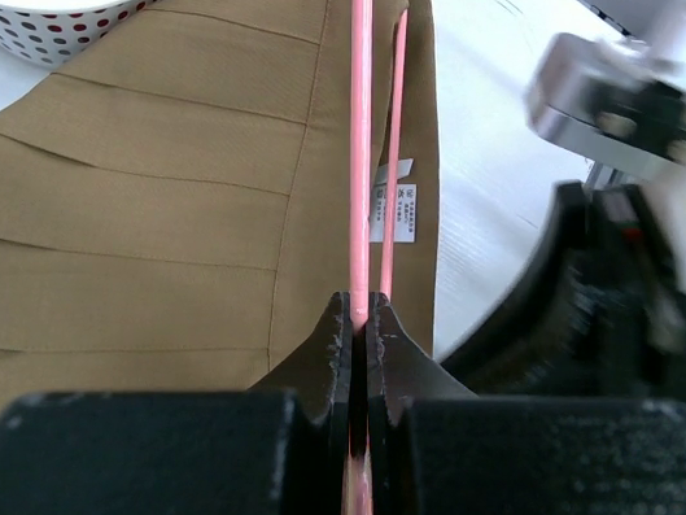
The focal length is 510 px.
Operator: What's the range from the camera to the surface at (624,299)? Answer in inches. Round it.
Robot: I'd estimate 5in.
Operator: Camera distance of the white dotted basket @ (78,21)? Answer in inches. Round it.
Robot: It's about 10in away.
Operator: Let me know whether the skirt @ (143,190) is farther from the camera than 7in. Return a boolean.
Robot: true
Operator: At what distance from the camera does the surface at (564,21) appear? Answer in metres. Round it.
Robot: 0.43m.
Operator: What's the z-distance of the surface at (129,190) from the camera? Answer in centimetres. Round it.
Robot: Looks like 25cm.
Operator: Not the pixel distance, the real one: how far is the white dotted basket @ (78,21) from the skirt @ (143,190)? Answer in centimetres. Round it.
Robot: Just about 9cm.
